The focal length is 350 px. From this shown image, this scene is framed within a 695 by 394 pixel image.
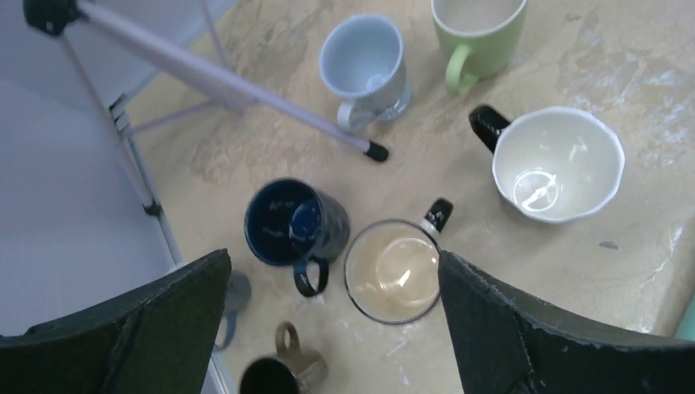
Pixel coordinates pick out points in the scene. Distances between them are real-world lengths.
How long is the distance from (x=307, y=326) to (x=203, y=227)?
0.20 meters

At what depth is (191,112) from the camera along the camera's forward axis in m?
0.53

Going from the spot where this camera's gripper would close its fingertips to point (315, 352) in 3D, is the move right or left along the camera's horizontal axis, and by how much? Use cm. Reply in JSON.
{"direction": "left", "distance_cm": 3.5}

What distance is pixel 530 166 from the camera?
12.58 inches

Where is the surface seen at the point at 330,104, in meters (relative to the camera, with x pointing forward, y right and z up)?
(0.450, -0.029, 0.122)

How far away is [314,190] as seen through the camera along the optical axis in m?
0.34

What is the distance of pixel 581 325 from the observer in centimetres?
7.4

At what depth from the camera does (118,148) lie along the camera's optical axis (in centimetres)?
53.8

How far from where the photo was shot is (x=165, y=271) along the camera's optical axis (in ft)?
1.70

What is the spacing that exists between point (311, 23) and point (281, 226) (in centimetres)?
28.7

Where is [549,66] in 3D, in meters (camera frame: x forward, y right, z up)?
(0.367, 0.207, 0.141)

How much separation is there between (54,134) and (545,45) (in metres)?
0.67

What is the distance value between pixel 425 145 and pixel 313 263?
7.08 inches

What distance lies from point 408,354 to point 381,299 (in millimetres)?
64

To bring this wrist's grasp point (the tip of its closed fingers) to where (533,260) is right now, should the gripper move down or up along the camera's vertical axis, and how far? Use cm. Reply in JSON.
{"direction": "down", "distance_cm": 3.5}

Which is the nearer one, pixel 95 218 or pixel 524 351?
pixel 524 351

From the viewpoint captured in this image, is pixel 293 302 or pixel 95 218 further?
pixel 95 218

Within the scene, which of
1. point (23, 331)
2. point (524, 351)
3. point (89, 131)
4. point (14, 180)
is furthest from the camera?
point (89, 131)

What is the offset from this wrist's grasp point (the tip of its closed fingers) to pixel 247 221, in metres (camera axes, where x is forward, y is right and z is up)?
(0.211, -0.100, 0.003)

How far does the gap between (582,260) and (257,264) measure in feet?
1.17

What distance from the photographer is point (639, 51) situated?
1.116 feet

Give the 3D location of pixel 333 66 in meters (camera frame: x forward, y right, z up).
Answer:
(0.359, -0.019, 0.137)

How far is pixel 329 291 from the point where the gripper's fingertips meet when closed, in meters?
0.27

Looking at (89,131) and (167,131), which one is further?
(89,131)

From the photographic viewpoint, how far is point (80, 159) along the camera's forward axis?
52.4cm

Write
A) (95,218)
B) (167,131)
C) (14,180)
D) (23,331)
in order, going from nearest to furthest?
(23,331)
(14,180)
(95,218)
(167,131)

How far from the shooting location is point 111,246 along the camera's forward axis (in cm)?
47.3
